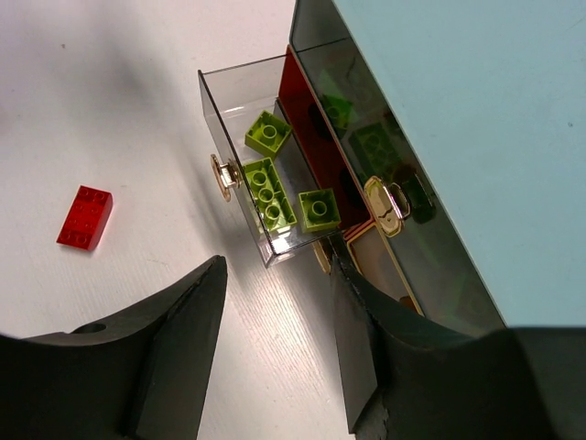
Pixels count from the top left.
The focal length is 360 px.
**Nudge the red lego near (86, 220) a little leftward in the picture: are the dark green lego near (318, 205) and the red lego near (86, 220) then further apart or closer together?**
further apart

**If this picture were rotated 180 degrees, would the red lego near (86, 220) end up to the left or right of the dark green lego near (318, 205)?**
right

